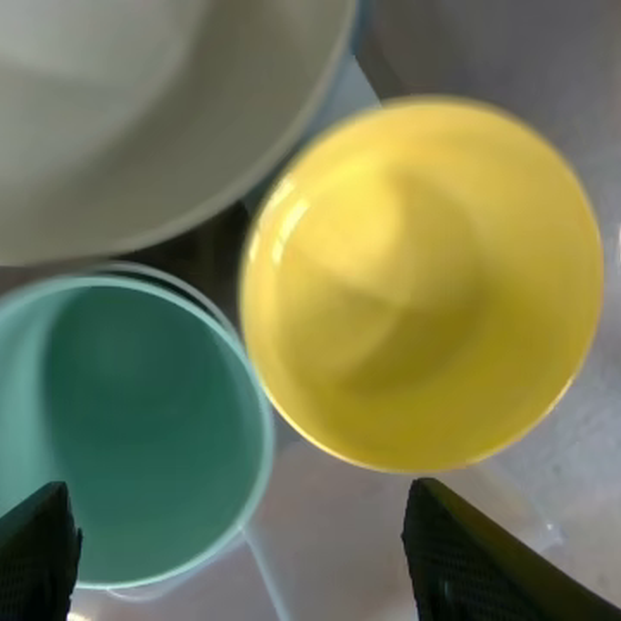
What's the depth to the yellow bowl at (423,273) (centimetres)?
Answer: About 22.3 centimetres
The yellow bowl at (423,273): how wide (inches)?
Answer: About 4.6 inches
